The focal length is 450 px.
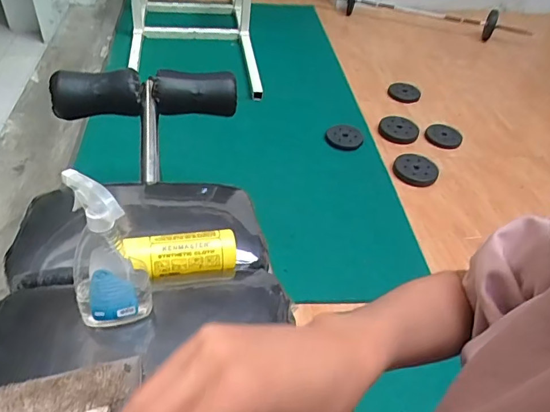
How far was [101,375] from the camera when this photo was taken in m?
0.533

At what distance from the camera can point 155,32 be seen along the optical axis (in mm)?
2597

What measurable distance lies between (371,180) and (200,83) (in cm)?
85.9

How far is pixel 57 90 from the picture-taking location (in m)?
1.181

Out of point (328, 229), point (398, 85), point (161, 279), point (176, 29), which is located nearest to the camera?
point (161, 279)

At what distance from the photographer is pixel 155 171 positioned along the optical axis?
1080 millimetres

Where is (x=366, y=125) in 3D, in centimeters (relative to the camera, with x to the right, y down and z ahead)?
(39.6, -35.0, 199.0)

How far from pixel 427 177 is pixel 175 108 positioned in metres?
1.107

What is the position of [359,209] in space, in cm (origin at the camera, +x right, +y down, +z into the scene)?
(31.1, 1.2, 168.9)

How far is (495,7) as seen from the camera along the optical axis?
2.293 meters

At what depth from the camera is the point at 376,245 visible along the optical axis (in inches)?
65.45

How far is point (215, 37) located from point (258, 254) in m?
2.135

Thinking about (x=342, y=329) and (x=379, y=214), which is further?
(x=379, y=214)

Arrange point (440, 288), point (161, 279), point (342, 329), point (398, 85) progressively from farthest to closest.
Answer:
point (398, 85) > point (161, 279) > point (440, 288) > point (342, 329)

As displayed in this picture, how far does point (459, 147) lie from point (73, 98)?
1.515 meters

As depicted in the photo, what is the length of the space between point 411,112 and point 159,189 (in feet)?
4.899

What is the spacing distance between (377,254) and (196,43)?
1.741m

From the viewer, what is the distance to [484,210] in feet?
5.791

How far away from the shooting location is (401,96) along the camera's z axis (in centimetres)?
215.1

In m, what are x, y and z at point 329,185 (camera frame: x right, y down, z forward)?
(0.209, -0.080, 1.760)

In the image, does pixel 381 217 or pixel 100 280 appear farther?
pixel 381 217

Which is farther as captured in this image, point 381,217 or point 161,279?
point 381,217

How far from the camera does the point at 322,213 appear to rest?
5.446 feet
